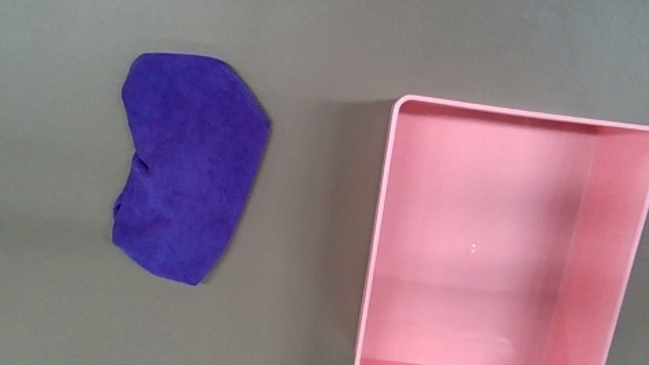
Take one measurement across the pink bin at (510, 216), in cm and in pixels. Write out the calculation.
True size ≈ 25.0 cm
Edges: (371, 253), (624, 290)
Size in the image = √((624 − 371)² + (290 − 253)²) = 256 px
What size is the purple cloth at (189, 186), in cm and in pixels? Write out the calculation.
True size ≈ 25.0 cm
Edges: (183, 282), (199, 56)
Size in the image = √((199 − 183)² + (282 − 56)²) = 227 px
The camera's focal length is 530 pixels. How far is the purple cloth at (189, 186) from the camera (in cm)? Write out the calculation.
Distance from the camera = focal length × true size ÷ size in the image = 530 × 25.0 ÷ 227 = 58.4 cm
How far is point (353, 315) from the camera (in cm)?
60.7
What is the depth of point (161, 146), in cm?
56.2
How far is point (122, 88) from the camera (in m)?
0.554
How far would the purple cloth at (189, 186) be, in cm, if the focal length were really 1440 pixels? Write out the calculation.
Distance from the camera = focal length × true size ÷ size in the image = 1440 × 25.0 ÷ 227 = 158.6 cm
